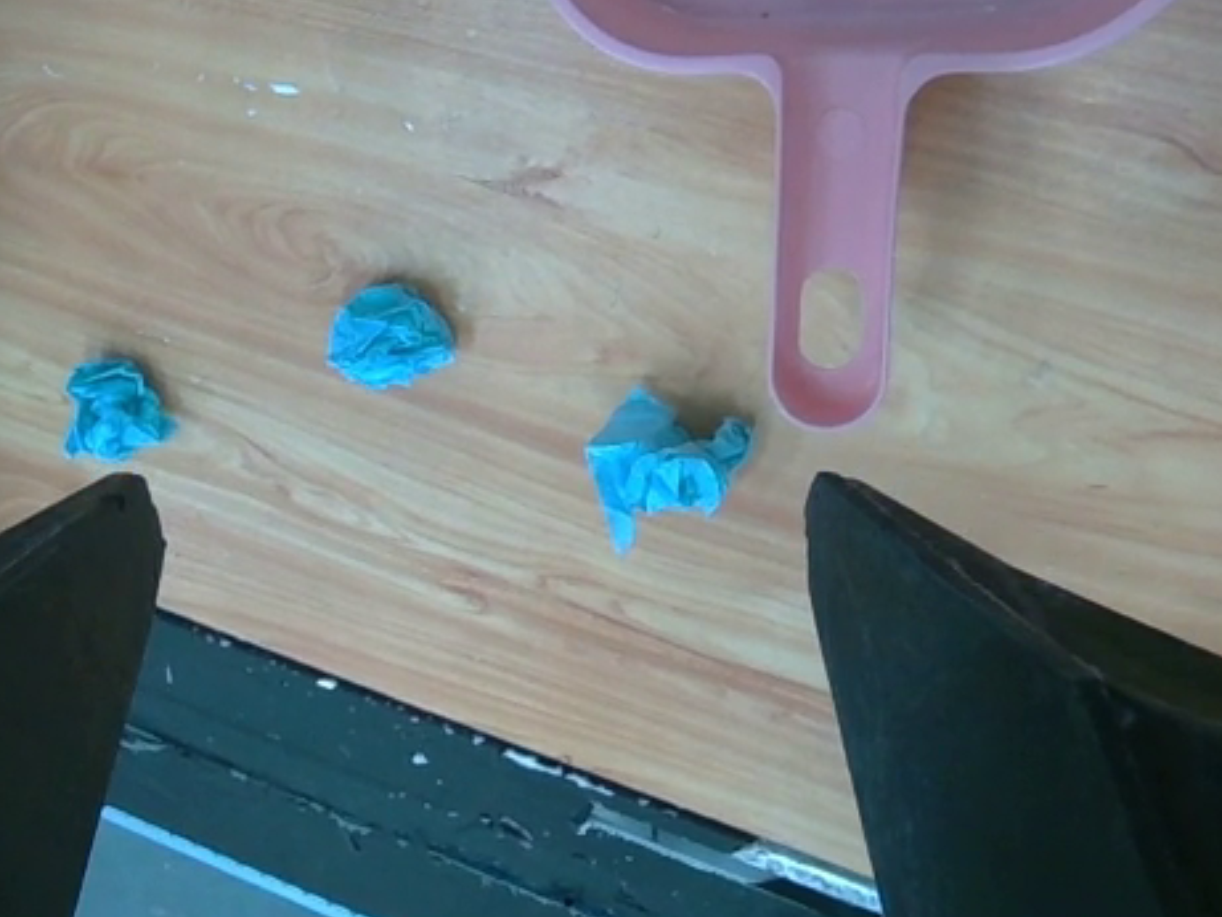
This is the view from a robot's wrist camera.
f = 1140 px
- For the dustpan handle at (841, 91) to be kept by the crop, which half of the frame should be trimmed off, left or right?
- Left
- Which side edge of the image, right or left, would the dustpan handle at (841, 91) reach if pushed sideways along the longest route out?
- Left
